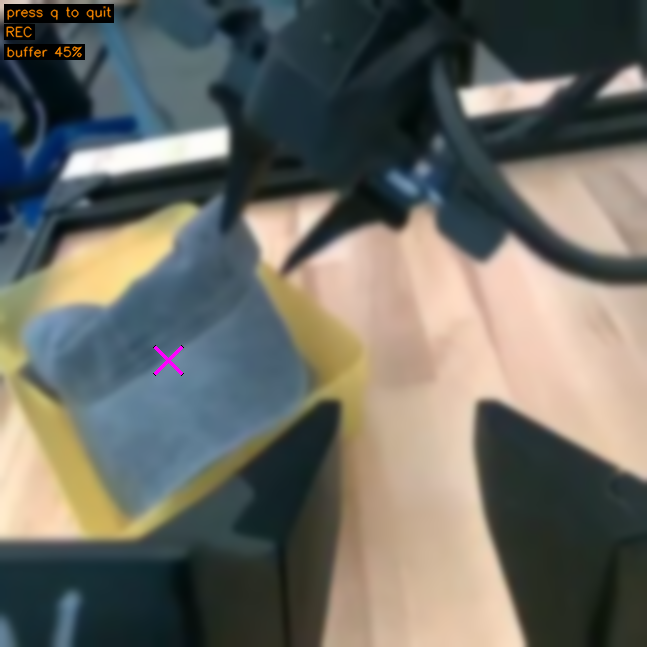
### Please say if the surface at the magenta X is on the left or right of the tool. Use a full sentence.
To bring the tool in line with the surface at the magenta X, nudge it left.

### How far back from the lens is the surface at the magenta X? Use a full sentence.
The surface at the magenta X lies at roughly 33.9cm from the camera.

